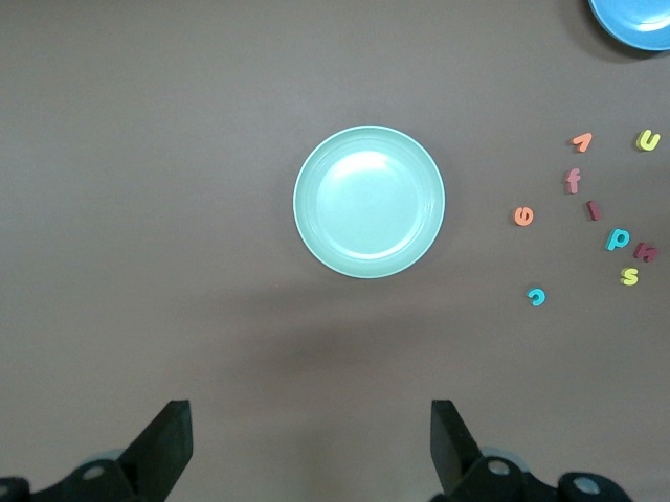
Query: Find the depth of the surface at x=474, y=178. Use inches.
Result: 22 in
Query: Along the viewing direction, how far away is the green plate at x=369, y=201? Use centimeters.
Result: 54 cm
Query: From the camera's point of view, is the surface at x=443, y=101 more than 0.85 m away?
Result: No
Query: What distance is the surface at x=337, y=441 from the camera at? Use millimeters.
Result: 606 mm
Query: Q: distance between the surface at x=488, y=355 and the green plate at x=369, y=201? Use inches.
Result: 11 in
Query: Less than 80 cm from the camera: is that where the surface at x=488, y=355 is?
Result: Yes
